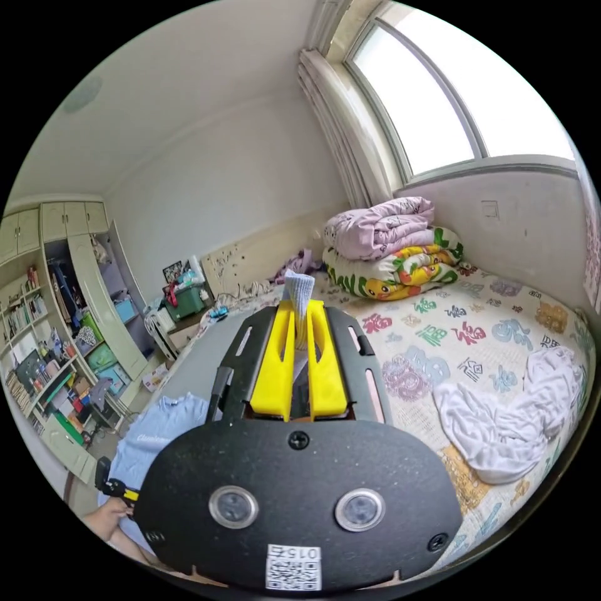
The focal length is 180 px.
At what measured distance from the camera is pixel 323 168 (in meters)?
1.677

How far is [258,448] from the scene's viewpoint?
0.042m

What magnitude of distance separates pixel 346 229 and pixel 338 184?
134.4 centimetres

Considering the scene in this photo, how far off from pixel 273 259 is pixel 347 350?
1.936 m

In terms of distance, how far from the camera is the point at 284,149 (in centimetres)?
155.2

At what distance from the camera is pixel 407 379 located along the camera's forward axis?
40.4 cm

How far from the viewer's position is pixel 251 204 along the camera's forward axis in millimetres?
1746

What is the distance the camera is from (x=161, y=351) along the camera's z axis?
2.087 meters

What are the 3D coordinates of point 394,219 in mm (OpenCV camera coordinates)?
(439, -407, 721)

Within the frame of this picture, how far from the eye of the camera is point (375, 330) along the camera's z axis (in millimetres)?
641

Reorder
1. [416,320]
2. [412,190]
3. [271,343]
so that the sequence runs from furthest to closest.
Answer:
[412,190] → [416,320] → [271,343]

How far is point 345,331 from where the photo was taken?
92 millimetres

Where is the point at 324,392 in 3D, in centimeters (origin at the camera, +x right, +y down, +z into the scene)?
(0.9, 3.4, 6.4)

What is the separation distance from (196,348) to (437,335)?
1280mm

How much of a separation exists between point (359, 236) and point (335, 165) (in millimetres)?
1612

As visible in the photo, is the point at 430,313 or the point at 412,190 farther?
the point at 412,190

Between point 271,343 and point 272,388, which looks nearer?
point 272,388

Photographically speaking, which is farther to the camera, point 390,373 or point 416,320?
point 416,320

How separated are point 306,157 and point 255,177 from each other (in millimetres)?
622

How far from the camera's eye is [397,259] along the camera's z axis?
719mm

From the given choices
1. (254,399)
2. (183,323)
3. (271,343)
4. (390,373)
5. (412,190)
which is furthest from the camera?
(183,323)

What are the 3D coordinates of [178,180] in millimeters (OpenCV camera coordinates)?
(-1478, -1486, 1500)

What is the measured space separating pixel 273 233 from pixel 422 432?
1.997 metres
